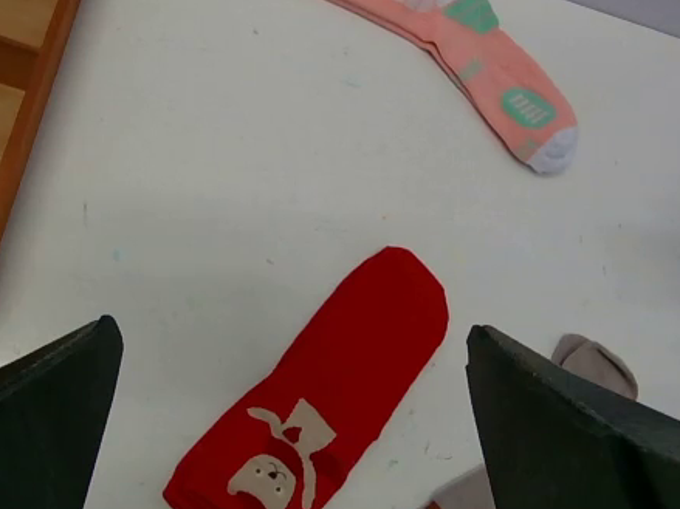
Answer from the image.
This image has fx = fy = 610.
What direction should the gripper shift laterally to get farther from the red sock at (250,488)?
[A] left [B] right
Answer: B
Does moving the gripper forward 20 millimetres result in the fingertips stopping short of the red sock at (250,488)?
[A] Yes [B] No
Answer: A
